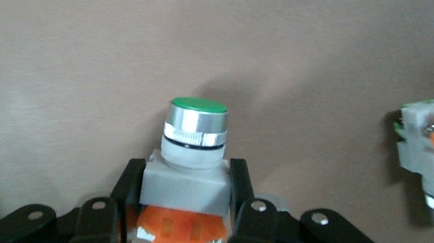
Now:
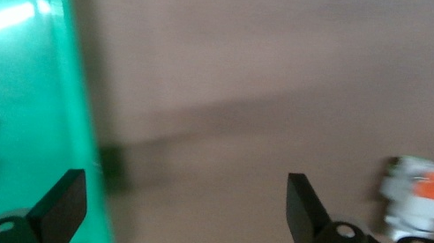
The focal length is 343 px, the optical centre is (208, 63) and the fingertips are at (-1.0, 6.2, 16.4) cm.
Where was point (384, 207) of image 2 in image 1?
[420, 186]
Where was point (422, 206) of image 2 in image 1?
out of view
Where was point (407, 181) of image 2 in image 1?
[423, 138]
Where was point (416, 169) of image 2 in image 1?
[424, 116]
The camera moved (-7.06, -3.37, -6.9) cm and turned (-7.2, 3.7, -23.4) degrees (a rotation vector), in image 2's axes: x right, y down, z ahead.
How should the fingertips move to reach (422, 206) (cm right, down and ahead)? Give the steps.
In image 1: out of view, so can't triangulate
Depth by eye ≈ 24.2 cm
Right of the camera ≈ 15.3 cm
Down from the camera ≈ 10.2 cm
Offset = (right, down, depth) - fingertips = (15.3, 10.2, 24.2) - (-1.0, 6.2, 16.4) = (16.3, 4.0, 7.8) cm
Between the fingers? no
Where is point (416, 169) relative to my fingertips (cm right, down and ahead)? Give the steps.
In image 1: (424, 116)
Lens distortion: small
Corrected for the turn = (424, 116) rotated by (7.2, -3.7, 23.4) degrees = (362, 145)
Parallax in x = 362 - 416 = -54 px
Pixels from centre = 362 - 208 = 154 px
Depth = (focal length × move right - pixels from centre × move ahead) / parallax = (343 × (-7.06) - 154 × (-6.9)) / (-54) = (-2421.58 - (-1062.6)) / (-54) = -1358.98 / (-54) = 25.2 cm
Right of the camera ≈ 15.5 cm
Down from the camera ≈ 7.9 cm
Offset = (right, down, depth) - fingertips = (15.5, 7.9, 25.2) - (-1.0, 6.2, 16.4) = (16.5, 1.7, 8.8) cm
Between the fingers? no
